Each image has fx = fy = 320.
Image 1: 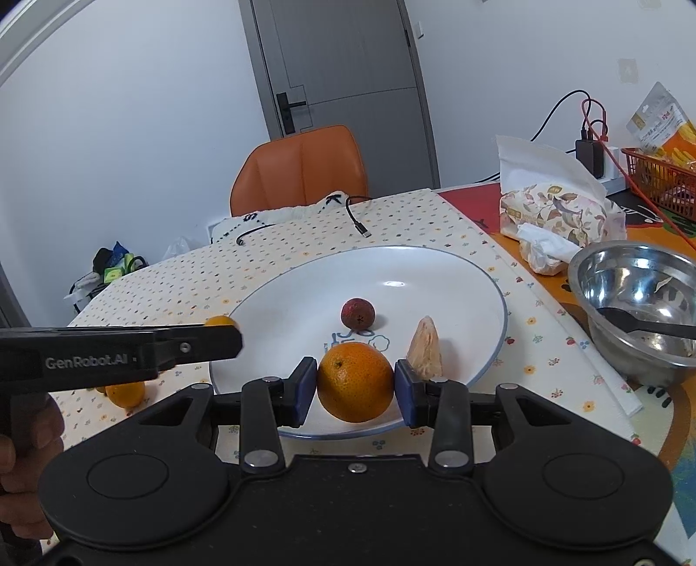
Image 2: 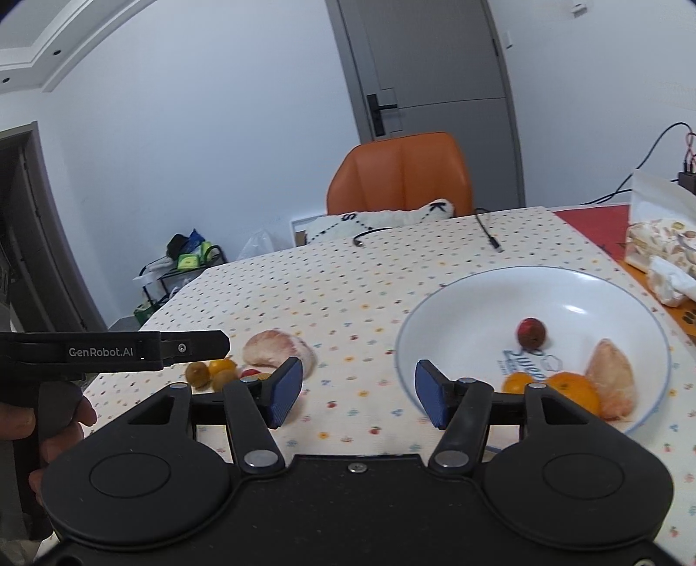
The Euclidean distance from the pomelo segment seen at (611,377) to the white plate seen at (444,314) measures 0.5 ft.
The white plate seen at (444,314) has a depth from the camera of 0.9 ft.
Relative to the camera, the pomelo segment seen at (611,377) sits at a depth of 0.5 ft.
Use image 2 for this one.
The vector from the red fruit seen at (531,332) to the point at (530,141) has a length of 5.1 ft.
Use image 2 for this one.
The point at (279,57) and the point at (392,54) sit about 2.0 ft from each other.
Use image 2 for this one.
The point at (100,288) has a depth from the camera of 7.1 ft.
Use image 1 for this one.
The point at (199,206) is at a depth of 5.4 ft.
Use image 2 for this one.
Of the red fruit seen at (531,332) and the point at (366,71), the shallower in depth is the red fruit seen at (531,332).
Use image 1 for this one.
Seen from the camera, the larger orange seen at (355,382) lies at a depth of 0.4 ft.
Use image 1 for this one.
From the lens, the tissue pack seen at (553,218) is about 0.9 ft away.
